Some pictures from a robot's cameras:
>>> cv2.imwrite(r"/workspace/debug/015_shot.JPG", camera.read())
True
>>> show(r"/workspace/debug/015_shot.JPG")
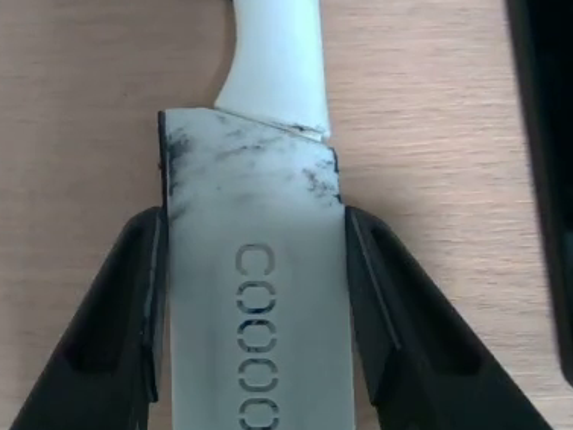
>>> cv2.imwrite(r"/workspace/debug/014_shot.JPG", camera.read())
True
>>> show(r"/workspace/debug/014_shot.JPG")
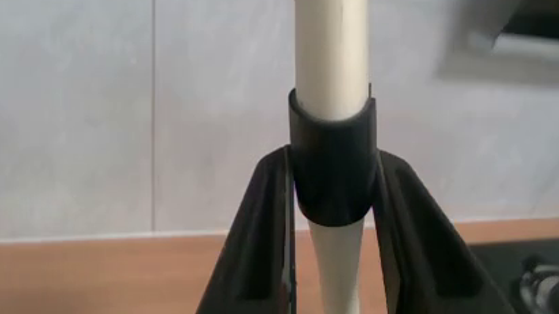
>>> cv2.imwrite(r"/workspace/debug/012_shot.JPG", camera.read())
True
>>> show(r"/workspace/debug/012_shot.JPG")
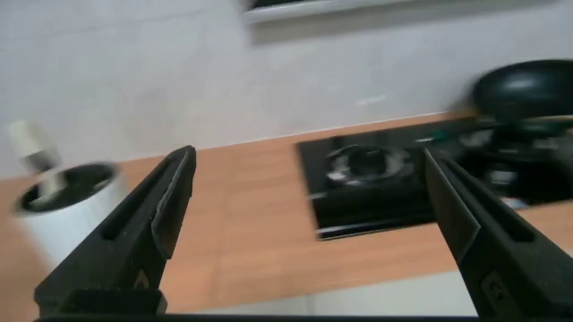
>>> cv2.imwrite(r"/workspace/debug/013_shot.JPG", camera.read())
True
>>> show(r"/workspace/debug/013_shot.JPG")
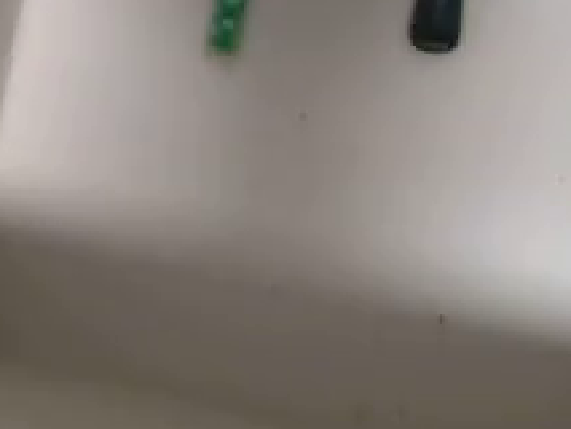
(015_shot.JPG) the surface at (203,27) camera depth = 14 centimeters.
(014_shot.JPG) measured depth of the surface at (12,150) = 59 centimeters.
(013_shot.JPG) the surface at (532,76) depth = 39 centimeters.
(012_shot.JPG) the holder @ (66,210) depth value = 39 centimeters.
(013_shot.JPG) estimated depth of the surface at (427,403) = 39 centimeters.
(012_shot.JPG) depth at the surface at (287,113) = 94 centimeters.
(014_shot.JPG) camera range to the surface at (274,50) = 61 centimeters.
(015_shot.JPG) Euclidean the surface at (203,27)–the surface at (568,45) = 10 centimeters.
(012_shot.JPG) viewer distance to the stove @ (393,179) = 67 centimeters.
